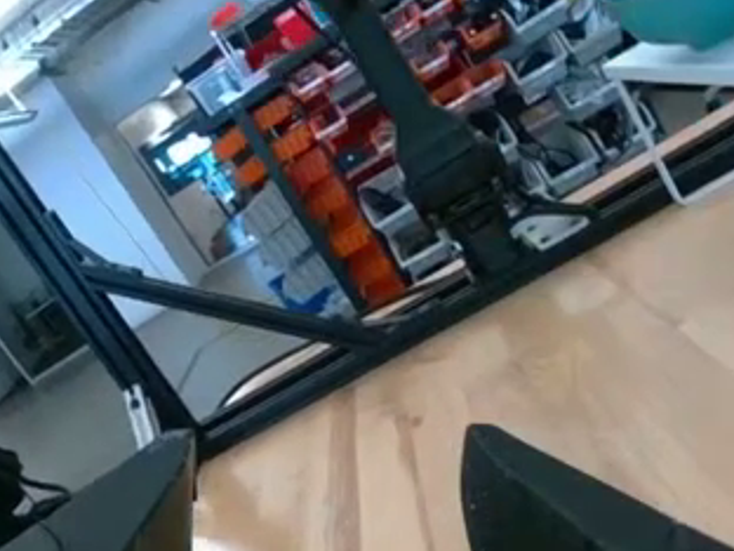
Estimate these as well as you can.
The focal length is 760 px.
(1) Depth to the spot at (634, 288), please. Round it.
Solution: 60 cm.
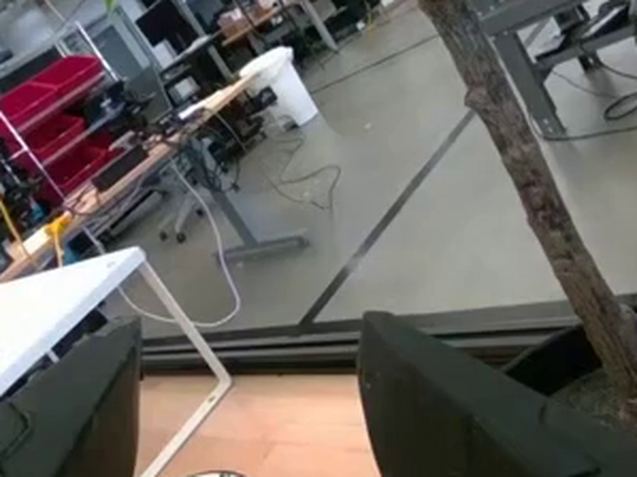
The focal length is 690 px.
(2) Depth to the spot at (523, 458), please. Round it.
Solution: 7 cm.
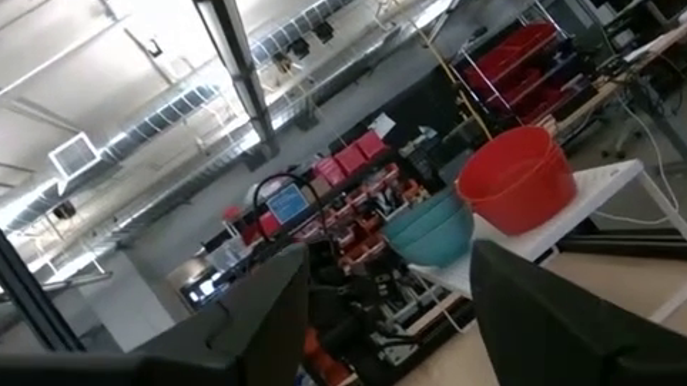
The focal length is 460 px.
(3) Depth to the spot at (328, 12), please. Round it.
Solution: 388 cm.
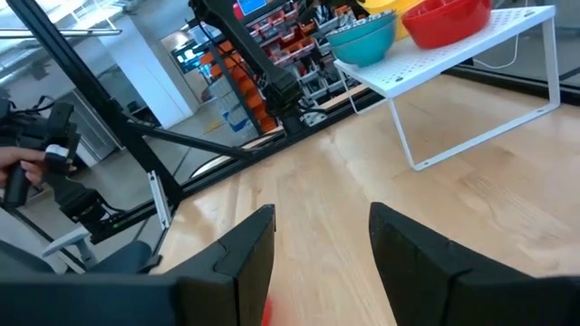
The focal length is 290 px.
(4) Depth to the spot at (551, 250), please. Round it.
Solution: 26 cm.
